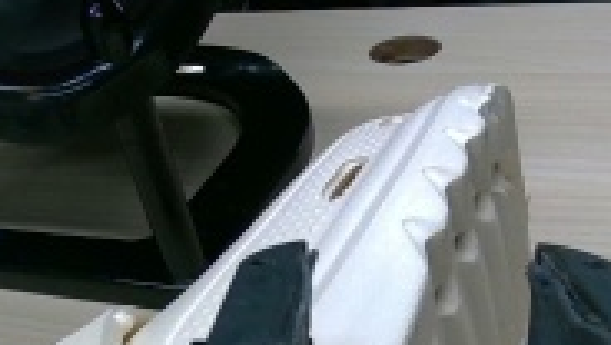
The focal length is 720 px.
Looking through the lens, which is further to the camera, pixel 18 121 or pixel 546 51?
pixel 546 51

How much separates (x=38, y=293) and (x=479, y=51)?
1.012 feet

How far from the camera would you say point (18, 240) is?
0.347 meters

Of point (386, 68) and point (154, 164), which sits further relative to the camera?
point (386, 68)

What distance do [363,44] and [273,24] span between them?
97mm

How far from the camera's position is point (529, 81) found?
428mm

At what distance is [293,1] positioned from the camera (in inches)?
83.39

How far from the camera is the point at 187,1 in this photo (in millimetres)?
264

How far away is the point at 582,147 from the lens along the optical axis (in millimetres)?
357

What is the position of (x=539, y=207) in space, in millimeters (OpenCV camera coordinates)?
(106, 16, 319)

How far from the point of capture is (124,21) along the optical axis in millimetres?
248

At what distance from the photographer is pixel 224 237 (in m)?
0.319

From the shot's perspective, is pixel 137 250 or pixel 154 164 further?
pixel 137 250

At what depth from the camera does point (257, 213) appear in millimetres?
336

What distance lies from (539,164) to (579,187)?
27 millimetres

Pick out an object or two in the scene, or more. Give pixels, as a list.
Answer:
- ridged sole (420,257)

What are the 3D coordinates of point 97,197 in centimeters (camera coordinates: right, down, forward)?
(-10.9, 1.4, 39.2)

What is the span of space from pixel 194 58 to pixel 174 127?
7.1 cm
